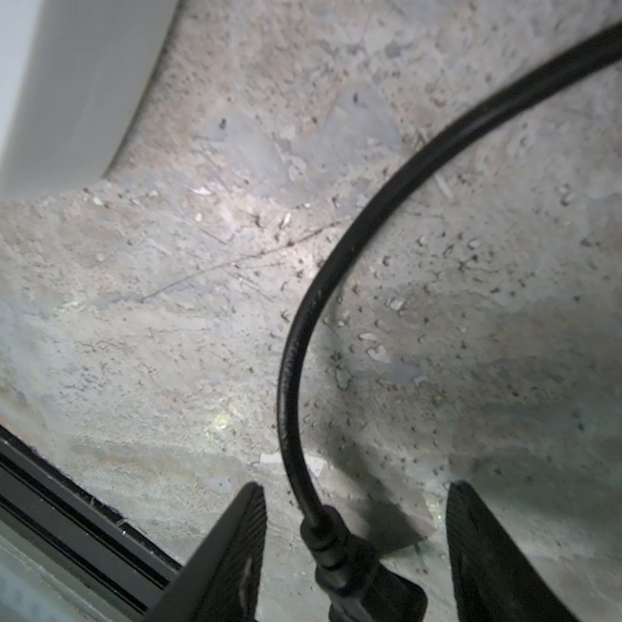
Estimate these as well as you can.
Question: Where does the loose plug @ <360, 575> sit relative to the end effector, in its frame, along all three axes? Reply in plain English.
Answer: Roughly 0.2 cm to the right, 1.4 cm down and 0.8 cm back.

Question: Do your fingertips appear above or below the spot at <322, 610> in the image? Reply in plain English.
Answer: In the image, the fingertips are above the spot at <322, 610>.

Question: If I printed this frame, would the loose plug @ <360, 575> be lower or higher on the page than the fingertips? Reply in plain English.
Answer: The loose plug @ <360, 575> is lower in the frame.

